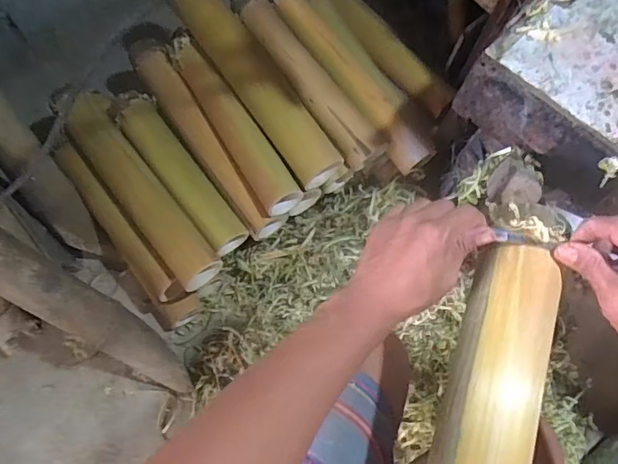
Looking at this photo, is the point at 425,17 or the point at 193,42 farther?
the point at 425,17

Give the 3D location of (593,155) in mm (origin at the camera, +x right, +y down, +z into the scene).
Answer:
(313, -84, 529)

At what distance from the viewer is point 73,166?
874 millimetres

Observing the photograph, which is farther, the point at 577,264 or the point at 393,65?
the point at 393,65

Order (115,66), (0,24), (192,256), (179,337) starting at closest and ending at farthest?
(192,256), (179,337), (0,24), (115,66)

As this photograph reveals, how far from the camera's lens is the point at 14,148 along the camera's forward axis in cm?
73.9

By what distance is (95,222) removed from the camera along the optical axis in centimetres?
89.3

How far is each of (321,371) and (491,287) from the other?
0.18m

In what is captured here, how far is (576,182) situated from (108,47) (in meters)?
1.15

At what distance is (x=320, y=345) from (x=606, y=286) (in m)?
0.24

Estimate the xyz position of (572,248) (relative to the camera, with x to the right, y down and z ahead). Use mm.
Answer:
(224, 14, 409)

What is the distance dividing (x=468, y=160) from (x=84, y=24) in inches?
38.79

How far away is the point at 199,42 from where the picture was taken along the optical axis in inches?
33.18

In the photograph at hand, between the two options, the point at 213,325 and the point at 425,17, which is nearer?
the point at 213,325

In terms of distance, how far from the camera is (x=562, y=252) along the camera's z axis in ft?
1.36

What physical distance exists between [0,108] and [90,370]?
1.524 feet

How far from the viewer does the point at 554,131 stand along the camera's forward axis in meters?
0.55

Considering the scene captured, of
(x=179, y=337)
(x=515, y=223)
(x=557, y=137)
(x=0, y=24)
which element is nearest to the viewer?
(x=515, y=223)

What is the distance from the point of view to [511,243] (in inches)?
16.93

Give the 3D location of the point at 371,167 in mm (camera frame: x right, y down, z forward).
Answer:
(117, -120, 899)

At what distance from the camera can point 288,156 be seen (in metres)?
0.81

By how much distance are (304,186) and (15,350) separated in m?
0.58

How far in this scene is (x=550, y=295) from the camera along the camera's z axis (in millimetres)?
415
